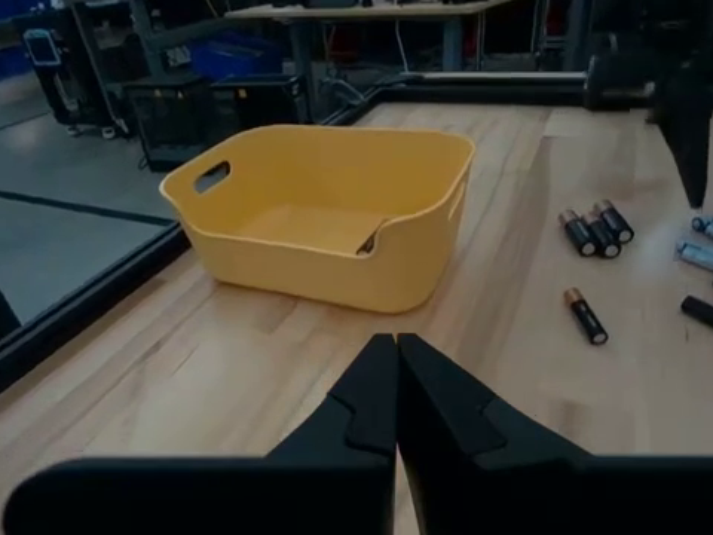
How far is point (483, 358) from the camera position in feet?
0.894

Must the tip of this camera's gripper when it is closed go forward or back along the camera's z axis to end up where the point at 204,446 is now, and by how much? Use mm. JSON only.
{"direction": "forward", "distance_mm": 130}

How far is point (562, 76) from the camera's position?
0.687 meters

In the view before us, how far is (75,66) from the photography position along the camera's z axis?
320.9 centimetres

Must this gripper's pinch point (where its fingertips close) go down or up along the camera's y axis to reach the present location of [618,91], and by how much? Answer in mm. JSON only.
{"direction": "up", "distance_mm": 141}

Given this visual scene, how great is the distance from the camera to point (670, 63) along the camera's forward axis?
0.319 meters

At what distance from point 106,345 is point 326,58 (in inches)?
137.09

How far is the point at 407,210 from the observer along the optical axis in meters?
0.400

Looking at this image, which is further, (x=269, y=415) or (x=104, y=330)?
(x=104, y=330)

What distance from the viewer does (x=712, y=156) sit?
1.530 ft

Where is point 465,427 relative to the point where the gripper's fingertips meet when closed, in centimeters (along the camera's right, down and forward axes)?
(0.6, 0.1, -4.6)

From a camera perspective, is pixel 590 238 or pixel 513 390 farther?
pixel 590 238

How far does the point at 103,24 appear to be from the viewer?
10.711 feet

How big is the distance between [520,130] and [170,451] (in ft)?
1.687

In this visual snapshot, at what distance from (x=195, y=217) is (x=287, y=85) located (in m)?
2.134

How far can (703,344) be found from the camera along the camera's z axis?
0.874 feet

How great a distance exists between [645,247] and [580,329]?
0.372 ft

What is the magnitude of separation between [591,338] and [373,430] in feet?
0.818

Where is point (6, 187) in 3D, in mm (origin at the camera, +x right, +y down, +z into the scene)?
(-2021, -459, 2721)

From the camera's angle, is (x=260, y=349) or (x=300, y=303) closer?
(x=260, y=349)

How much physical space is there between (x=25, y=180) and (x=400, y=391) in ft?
11.102

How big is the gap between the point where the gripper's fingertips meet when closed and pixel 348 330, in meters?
0.196

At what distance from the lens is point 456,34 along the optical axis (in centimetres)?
253.5

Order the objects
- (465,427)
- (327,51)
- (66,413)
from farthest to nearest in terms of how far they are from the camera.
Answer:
(327,51), (66,413), (465,427)

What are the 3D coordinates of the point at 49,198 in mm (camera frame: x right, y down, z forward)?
(-1627, -366, 2506)

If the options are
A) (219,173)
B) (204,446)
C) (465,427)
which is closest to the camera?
(465,427)

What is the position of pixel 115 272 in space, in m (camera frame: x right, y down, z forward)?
(-0.182, 0.004, 0.358)
